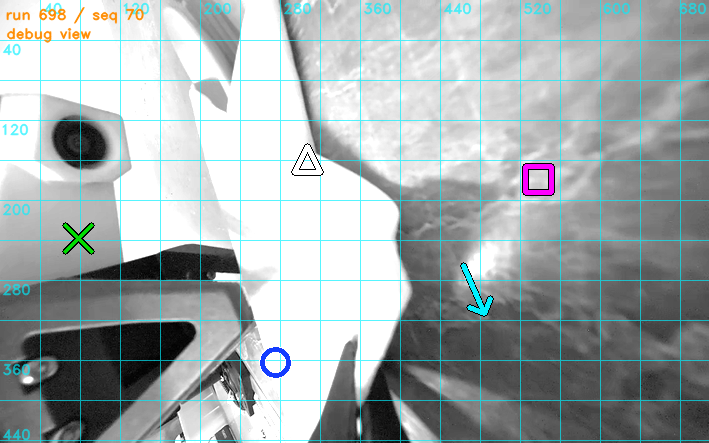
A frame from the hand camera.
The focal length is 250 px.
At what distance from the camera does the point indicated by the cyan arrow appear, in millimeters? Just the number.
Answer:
58
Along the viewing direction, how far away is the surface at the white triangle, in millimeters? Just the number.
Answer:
77
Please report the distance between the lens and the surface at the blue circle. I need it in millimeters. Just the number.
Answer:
136
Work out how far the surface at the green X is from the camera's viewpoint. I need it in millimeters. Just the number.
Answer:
112
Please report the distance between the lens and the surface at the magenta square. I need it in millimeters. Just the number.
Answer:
44
